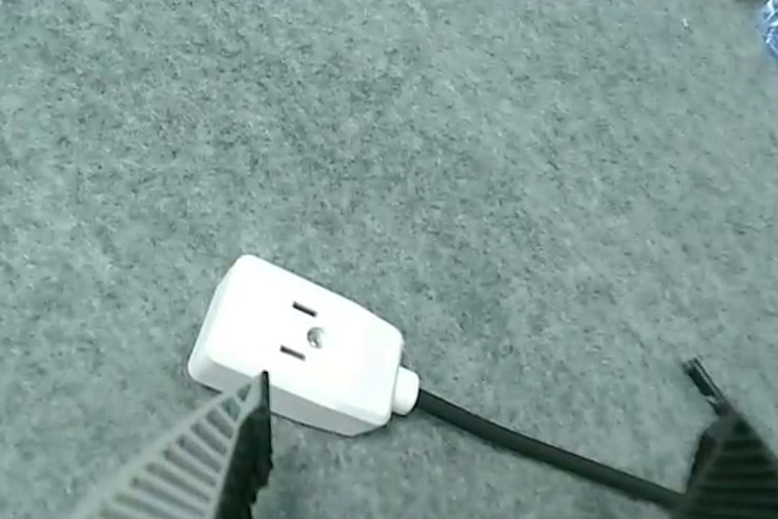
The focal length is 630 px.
Actual length of the socket, please. I need it in mm.
Answer: 57 mm
Any idea how wide the socket is (mm)?
Answer: 33 mm
